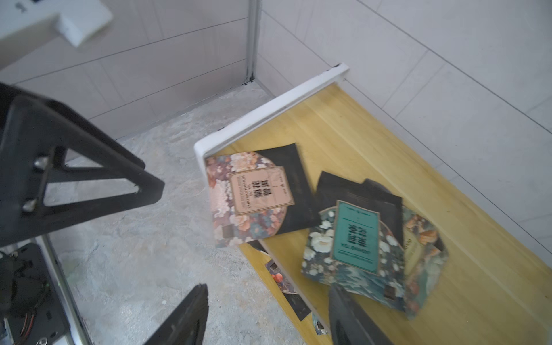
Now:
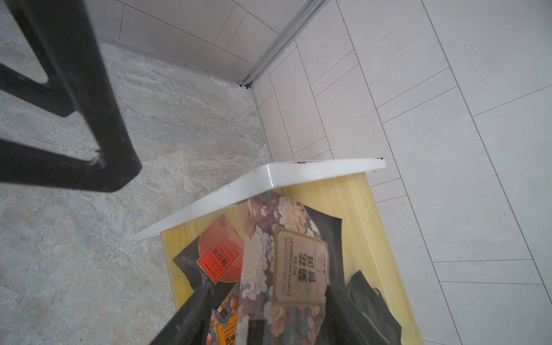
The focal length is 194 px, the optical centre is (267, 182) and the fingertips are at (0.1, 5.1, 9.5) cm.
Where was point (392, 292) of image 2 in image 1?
[399, 174]
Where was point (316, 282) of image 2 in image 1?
[272, 194]
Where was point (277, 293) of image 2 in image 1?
[238, 209]
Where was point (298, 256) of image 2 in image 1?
[251, 183]
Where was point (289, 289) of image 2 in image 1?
[249, 204]
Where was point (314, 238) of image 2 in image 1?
[266, 167]
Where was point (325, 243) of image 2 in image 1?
[280, 166]
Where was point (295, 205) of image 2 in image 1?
[246, 154]
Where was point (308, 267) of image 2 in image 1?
[262, 187]
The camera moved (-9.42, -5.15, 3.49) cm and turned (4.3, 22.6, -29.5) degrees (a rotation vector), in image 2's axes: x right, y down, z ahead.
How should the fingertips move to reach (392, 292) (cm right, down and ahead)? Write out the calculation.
In image 1: (399, 174)
Lens distortion: small
Without the rotation = (399, 174) rotated by (-4.3, -22.6, 29.5) degrees = (296, 227)
Shift in x = 296 - 392 = -96 px
Pixels from centre = 296 - 267 = 29 px
Depth = (focal length * move right - pixels from centre * move ahead) / shift = (194 * (-9.42) - 29 * 3.49) / (-96) = (-1827.48 - 101.21) / (-96) = -1928.69 / (-96) = 20.1 cm
Right of the camera: about 13.0 cm
Down from the camera: about 10.6 cm
Offset = (right, down, depth) - fingertips = (13.0, 10.6, 20.1) - (0.1, 5.1, 9.5) = (12.9, 5.5, 10.6) cm
Is that point where the fingertips would close? no
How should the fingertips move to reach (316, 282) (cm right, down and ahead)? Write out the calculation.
In image 1: (272, 194)
Lens distortion: small
Without the rotation = (272, 194) rotated by (-4.3, -22.6, 29.5) degrees = (184, 190)
Shift in x = 184 - 316 = -132 px
Pixels from centre = 184 - 267 = -83 px
Depth = (focal length * move right - pixels from centre * move ahead) / shift = (194 * (-9.42) - (-83) * 3.49) / (-132) = (-1827.48 - (-289.67)) / (-132) = -1537.81 / (-132) = 11.7 cm
Right of the camera: about 2.9 cm
Down from the camera: about 5.6 cm
Offset = (right, down, depth) - fingertips = (2.9, 5.6, 11.7) - (0.1, 5.1, 9.5) = (2.8, 0.5, 2.2) cm
Is that point where the fingertips would close? no
